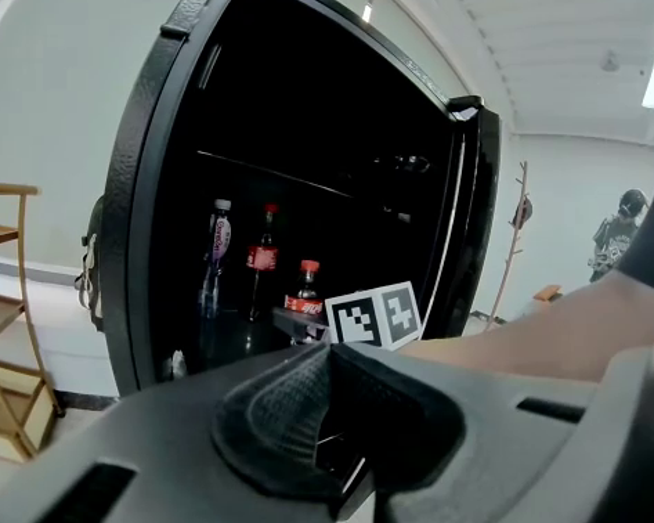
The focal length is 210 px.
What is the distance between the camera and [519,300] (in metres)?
2.236

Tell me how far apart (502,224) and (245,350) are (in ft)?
10.614

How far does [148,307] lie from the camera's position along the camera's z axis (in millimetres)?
123

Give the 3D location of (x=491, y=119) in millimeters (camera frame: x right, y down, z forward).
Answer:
(246, -207, 219)

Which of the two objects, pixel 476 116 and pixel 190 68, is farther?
pixel 476 116

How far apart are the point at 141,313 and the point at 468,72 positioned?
278.6cm

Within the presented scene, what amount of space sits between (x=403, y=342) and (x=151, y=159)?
10.07 inches

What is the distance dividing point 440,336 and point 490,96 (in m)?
2.994

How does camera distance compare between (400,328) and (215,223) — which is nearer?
(400,328)

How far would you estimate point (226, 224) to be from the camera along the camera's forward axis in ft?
1.193

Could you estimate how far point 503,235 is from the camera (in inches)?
93.86

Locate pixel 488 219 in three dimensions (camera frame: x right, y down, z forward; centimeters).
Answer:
(23.2, -5.7, 24.9)

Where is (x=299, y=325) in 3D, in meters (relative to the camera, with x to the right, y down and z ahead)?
(-0.037, 0.088, 0.278)

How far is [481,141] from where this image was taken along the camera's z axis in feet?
0.756

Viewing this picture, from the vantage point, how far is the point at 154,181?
0.104m

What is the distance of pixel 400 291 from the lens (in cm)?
21.8

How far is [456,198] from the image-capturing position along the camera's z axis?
0.266m

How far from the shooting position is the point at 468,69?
133.7 cm

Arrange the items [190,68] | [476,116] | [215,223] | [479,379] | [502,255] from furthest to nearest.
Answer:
[502,255] → [215,223] → [476,116] → [190,68] → [479,379]

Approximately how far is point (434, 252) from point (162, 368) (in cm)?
36.2

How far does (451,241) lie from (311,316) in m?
0.231

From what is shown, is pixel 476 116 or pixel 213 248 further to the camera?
pixel 213 248

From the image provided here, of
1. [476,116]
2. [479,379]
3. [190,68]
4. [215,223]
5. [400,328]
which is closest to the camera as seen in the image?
[479,379]
